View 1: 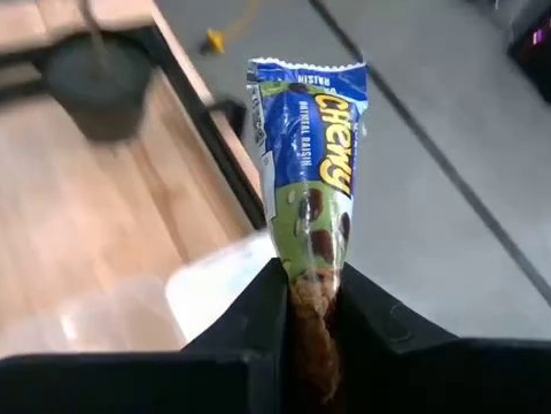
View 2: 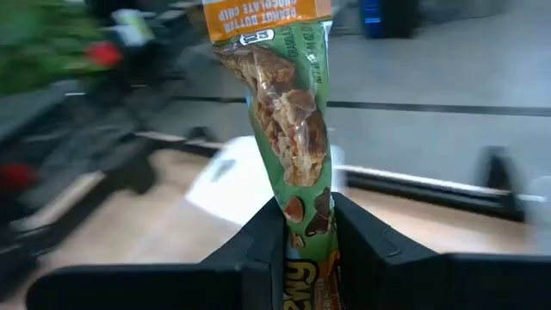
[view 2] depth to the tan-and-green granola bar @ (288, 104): 8.4 centimeters.
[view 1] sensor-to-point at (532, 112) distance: 207.9 centimeters.
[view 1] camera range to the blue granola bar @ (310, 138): 10.1 centimeters.
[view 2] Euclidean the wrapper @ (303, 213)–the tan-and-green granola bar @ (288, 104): 3.3 centimeters.
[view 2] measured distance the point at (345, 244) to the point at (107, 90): 353.6 centimeters.
